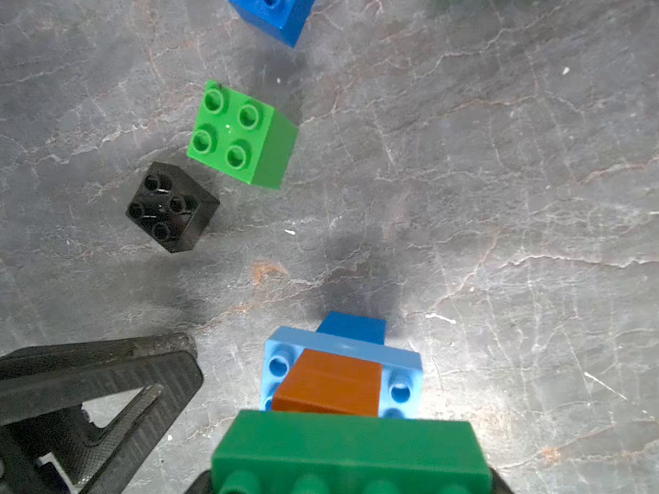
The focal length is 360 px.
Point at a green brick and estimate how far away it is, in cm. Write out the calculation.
Pixel: (244, 137)
Endpoints: (226, 173), (258, 101)
Span in the image = sqrt((258 - 226)**2 + (173 - 101)**2) = 79 px
Actual span ~ 3.1 cm
Depth = focal length * actual span / span in the image = 360 * 3.1 / 79 = 14.1 cm
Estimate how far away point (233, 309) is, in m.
0.208
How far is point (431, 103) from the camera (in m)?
0.178
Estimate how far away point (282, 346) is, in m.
0.148
